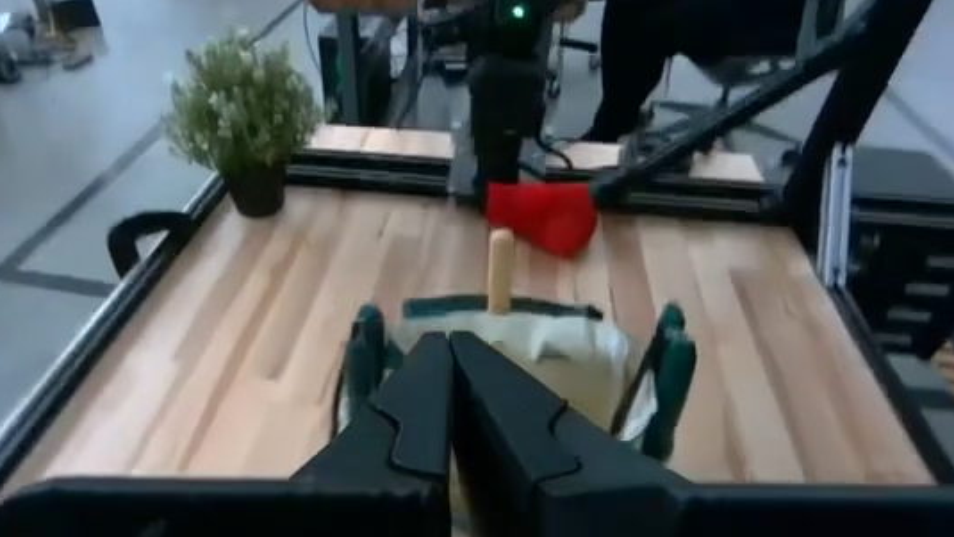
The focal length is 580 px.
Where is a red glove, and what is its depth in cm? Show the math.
Pixel: (550, 214)
Endpoints: (489, 219), (596, 219)
Span in the image = 596 − 489 = 107 px
Real span ≈ 12.4 cm
Depth = focal length × real span ÷ span in the image = 580 × 12.4 ÷ 107 = 67.2 cm
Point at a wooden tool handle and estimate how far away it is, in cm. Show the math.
Pixel: (501, 243)
Endpoints: (498, 313), (502, 229)
Span in the image = √((502 − 498)² + (313 − 229)²) = 84 px
Real span ≈ 6.4 cm
Depth = focal length × real span ÷ span in the image = 580 × 6.4 ÷ 84 = 44.2 cm
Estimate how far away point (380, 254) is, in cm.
69.3
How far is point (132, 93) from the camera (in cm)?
329.2
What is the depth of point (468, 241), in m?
0.71
